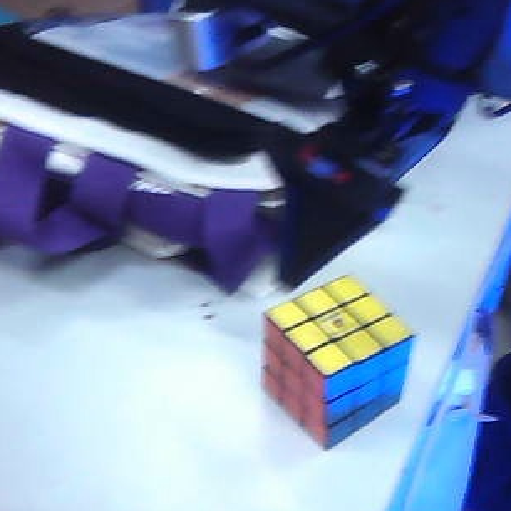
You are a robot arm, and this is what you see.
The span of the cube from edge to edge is 83mm.
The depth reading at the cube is 380mm.
